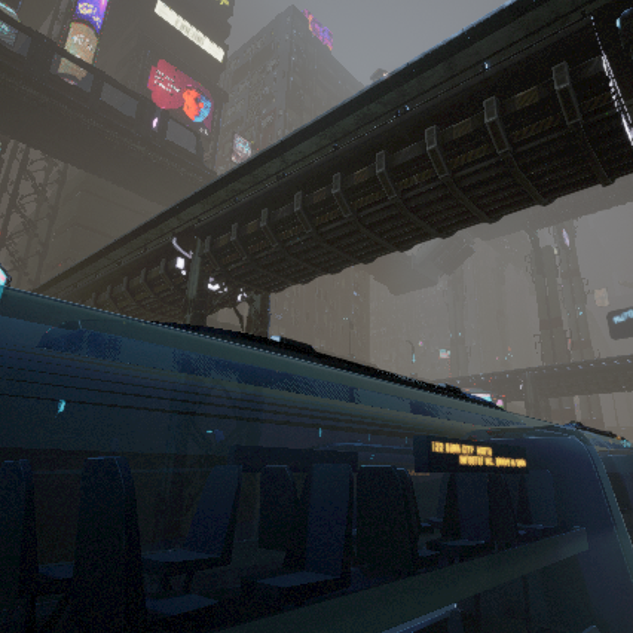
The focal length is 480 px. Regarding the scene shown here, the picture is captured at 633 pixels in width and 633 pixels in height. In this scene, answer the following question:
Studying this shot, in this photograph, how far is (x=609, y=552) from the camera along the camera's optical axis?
20.7 ft

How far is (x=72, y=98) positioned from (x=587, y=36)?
93.3 feet

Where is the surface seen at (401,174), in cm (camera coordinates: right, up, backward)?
(196, 322, -1051)

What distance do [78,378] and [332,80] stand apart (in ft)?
191

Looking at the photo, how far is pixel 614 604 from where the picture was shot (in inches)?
241

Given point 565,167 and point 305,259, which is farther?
point 305,259

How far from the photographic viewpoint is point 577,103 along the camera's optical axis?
793 centimetres

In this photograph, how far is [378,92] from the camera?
10.2 meters

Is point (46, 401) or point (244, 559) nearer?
point (244, 559)

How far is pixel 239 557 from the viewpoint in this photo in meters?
4.69

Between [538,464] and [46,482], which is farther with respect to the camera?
[46,482]

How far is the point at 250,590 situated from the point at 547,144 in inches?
353

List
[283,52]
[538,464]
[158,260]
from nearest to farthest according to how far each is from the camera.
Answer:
[538,464] < [158,260] < [283,52]

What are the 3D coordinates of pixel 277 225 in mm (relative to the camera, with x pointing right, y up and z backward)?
(-1039, 2555, -13302)

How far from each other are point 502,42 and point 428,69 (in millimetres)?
1493

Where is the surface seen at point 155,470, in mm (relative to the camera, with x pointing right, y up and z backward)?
(-8634, -8331, -27240)

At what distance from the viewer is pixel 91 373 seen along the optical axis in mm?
25849

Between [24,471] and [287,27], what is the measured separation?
228 feet

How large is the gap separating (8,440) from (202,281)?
45.5 ft

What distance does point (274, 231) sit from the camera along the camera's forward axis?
13.3m

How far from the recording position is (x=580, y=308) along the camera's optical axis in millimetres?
53578

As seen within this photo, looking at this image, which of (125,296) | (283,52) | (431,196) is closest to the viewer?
(431,196)

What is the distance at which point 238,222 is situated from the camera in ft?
47.5
